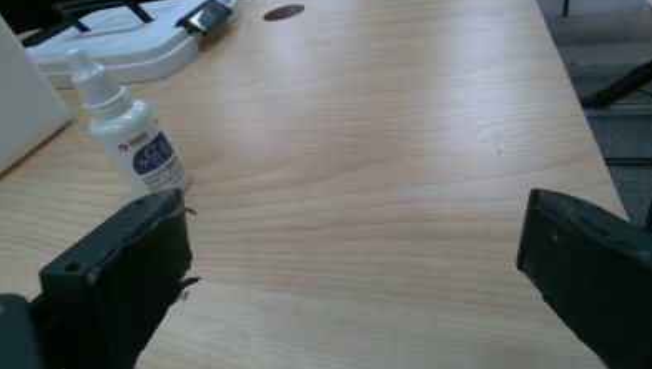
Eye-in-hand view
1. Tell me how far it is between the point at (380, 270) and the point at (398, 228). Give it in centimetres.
2.2 centimeters.
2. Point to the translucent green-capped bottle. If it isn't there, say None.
None
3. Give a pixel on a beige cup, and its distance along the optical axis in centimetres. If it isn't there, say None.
None
